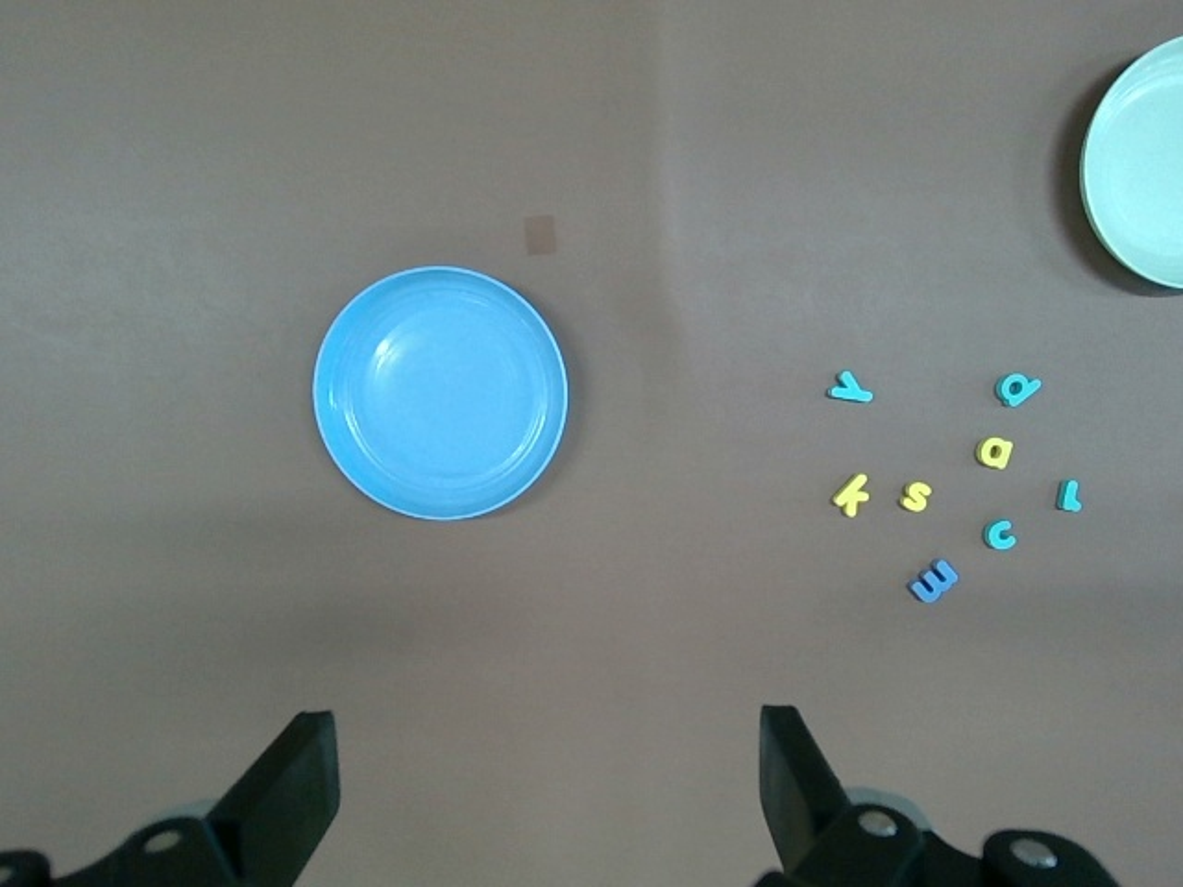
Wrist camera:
Prompt: How much distance separates the camera from the blue plate at (440, 377)? Round it. Answer in a sentence.
Response: Along the camera's viewing axis, the blue plate at (440, 377) is 58 cm out.

Prompt: Tell me if the blue plate at (440, 377) would slide into a 40 cm opening without touching the sides. Reply YES or NO.
Response: YES

